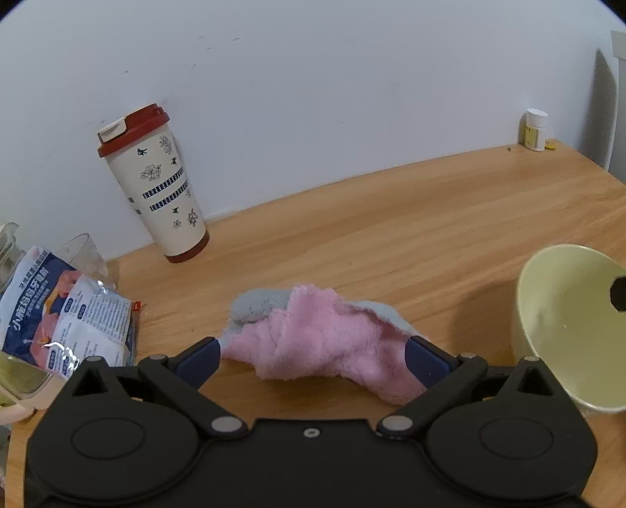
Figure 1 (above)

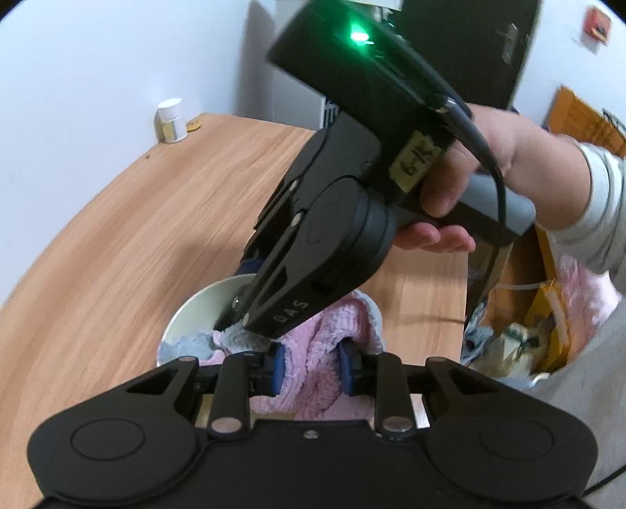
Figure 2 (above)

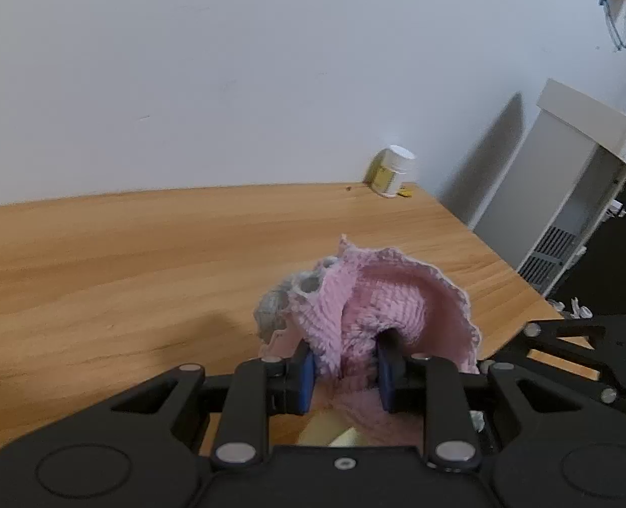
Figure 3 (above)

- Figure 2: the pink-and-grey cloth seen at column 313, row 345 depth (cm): 13.1
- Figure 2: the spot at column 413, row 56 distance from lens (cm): 6.7
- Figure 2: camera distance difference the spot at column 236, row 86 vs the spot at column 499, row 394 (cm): 48.9
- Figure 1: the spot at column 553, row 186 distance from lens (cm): 29.5
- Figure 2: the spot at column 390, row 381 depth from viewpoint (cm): 8.3
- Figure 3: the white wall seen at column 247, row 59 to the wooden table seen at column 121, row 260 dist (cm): 22.1
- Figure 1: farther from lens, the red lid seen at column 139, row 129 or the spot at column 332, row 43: spot at column 332, row 43
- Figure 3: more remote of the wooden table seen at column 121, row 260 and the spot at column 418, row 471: wooden table seen at column 121, row 260
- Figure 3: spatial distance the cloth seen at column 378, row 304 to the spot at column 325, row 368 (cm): 2.8
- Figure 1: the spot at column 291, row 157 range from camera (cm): 36.6
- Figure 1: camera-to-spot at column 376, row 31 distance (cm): 26.8
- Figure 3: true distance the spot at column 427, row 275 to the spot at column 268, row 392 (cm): 6.9
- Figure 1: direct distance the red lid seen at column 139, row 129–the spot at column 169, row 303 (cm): 19.0
